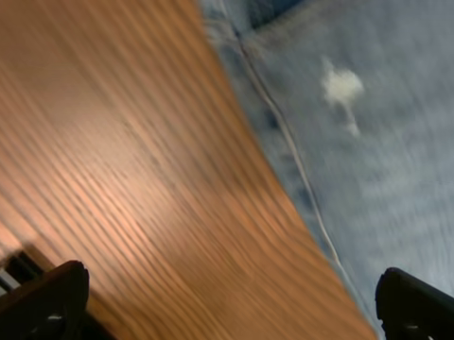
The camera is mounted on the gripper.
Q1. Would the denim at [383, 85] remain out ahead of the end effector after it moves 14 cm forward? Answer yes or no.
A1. No

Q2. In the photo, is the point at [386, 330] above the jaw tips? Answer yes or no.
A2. No

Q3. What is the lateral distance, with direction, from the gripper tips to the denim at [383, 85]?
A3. Right by 82 mm

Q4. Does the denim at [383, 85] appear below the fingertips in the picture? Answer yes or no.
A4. No

